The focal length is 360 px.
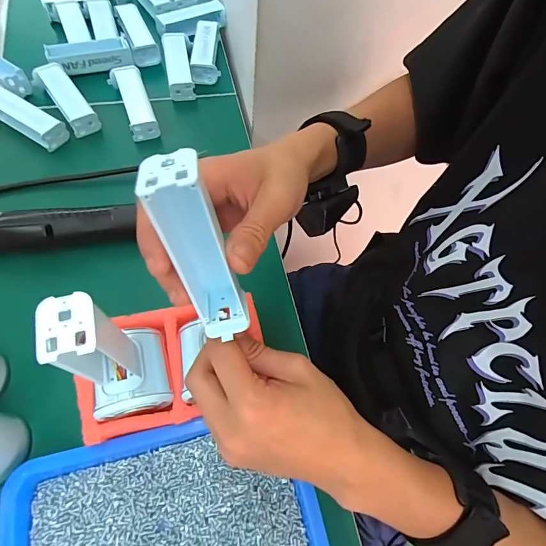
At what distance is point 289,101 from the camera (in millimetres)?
472

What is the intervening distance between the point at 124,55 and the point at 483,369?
55.6 cm

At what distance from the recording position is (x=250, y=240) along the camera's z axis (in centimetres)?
19.5

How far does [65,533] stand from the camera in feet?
0.854

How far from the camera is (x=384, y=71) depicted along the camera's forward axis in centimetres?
46.0

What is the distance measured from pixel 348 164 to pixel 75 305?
0.221m

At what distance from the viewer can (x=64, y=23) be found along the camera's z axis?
54.1 cm

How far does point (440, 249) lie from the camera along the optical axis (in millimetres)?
286

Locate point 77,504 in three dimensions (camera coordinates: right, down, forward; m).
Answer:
(-0.147, 0.173, 0.269)

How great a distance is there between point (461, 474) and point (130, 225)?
349 mm

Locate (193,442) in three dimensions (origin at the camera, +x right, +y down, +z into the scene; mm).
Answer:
(-64, 137, 291)

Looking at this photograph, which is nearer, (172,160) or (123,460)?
(172,160)

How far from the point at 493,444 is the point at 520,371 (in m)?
0.071

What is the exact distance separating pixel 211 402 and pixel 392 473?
0.113m

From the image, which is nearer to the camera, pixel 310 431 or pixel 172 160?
pixel 172 160

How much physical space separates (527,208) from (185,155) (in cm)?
20.1

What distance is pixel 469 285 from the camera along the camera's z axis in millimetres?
257

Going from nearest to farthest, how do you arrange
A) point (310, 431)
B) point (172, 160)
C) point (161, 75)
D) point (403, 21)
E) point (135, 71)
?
point (172, 160), point (310, 431), point (403, 21), point (135, 71), point (161, 75)

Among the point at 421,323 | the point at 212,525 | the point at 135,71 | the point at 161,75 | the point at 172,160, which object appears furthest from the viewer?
the point at 161,75

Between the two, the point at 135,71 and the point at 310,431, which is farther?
the point at 135,71

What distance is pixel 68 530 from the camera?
26.1 centimetres

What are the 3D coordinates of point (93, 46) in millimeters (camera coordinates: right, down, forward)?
(-235, -297, 479)

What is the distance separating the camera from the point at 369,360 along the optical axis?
0.382 m
